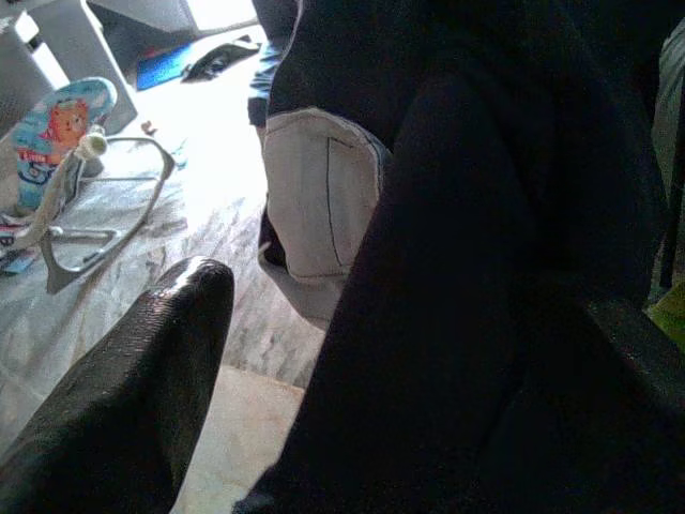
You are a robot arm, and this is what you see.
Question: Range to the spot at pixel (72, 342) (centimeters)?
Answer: 100.9

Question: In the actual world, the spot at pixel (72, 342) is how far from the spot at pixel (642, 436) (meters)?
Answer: 1.183

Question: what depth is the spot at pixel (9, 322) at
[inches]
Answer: 43.3

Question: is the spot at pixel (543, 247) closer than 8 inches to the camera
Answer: yes

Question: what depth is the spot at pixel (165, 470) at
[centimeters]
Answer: 6.8

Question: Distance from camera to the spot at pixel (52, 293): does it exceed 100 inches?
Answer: no

